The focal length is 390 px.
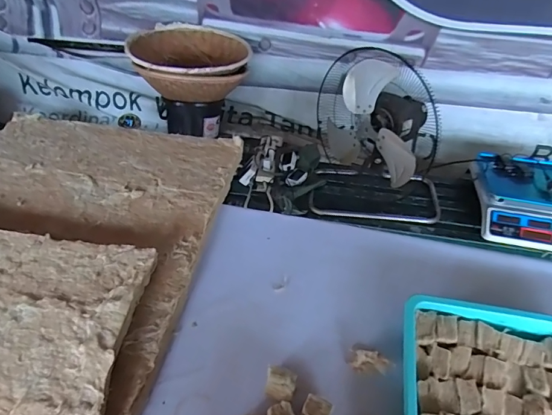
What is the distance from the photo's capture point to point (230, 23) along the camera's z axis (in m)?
1.50

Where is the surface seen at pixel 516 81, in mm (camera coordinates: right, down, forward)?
(821, -429, 1374)

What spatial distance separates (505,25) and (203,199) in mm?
1202

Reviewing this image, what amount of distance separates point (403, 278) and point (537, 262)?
0.749ft

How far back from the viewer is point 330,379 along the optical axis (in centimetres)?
53.7

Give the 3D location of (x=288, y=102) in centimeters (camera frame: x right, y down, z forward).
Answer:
(4.7, -42.0, 157.2)

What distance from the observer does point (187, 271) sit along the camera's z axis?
1.989 feet

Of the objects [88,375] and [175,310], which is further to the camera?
[175,310]

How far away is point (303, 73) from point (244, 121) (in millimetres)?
309

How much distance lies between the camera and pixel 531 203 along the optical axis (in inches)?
46.71

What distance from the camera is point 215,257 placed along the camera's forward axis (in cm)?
65.2

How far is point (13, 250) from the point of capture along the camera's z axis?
60.6 cm

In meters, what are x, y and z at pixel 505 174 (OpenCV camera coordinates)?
(0.741, -0.107, 1.290)

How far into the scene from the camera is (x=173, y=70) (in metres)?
1.23

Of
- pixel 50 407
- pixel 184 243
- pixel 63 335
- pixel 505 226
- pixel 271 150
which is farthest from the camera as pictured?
pixel 271 150

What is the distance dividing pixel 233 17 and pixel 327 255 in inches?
46.28

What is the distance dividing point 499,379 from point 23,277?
2.233 ft

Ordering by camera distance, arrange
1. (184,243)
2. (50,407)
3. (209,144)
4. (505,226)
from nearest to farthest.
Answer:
(50,407)
(184,243)
(209,144)
(505,226)

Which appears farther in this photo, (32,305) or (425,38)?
(425,38)

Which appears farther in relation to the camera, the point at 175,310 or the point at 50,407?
the point at 175,310

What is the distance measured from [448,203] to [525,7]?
64.0 cm

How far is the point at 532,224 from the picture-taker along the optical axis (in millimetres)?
1146

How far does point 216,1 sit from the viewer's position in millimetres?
1438
